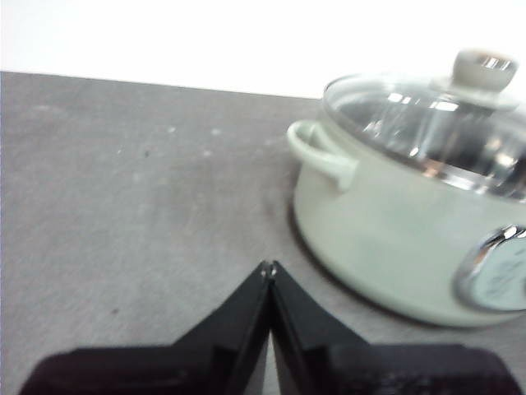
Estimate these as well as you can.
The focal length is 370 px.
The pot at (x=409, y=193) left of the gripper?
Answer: No
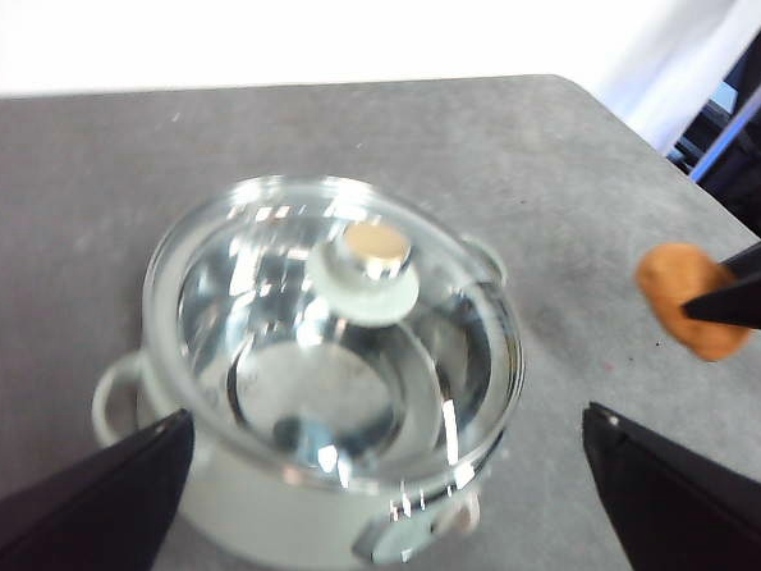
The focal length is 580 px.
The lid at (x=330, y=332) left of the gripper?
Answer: Yes
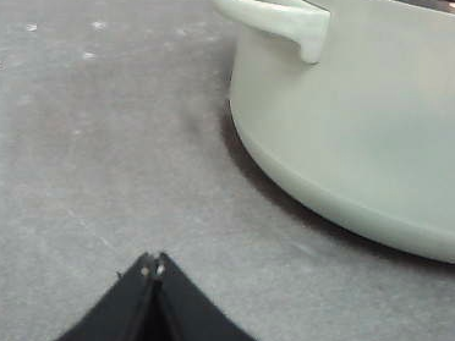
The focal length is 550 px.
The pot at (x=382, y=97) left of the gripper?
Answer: No
